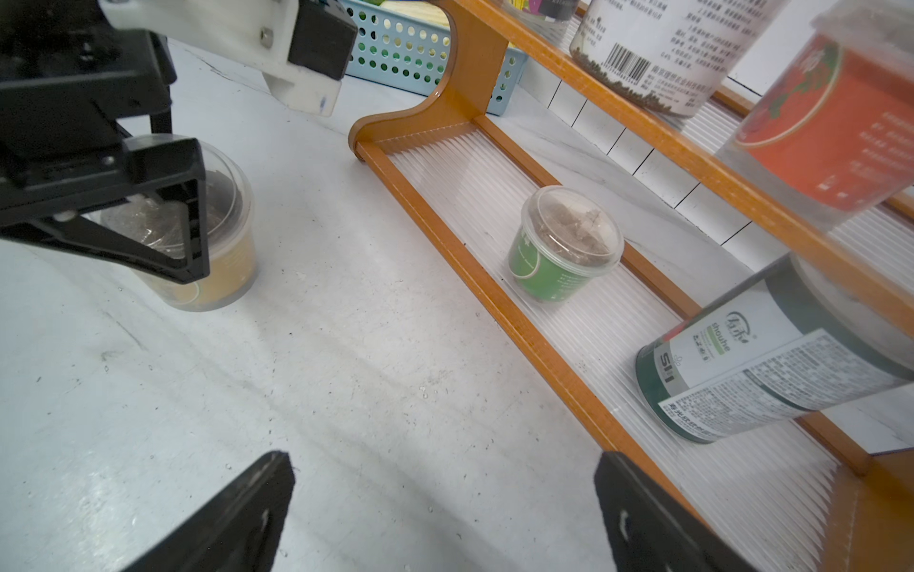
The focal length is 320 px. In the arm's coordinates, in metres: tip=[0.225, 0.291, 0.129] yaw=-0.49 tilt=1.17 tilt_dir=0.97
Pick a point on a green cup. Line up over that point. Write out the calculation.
Green cup: at (569, 243)
Going straight down, the gripper lands at: (399, 516)
Error right in the image ≈ 0.096 m
Error up in the image ≈ 0.145 m
Image right, in the arm's axes = (cos(yaw), sin(yaw)) = (cos(-0.49), sin(-0.49)) = (0.882, -0.471)
Image up, in the arm's axes = (-sin(yaw), cos(yaw)) = (0.471, 0.882)
Move = error right × image right + error up × image up = 0.096 × (0.882, -0.471) + 0.145 × (0.471, 0.882) = (0.153, 0.083) m
Target = tip + move = (0.225, 0.291) + (0.153, 0.083) = (0.378, 0.374) m
Distance to move = √(0.153² + 0.083²) = 0.174 m
Lined up to begin with (within 0.02 m)? 0.174 ≥ 0.02, so no
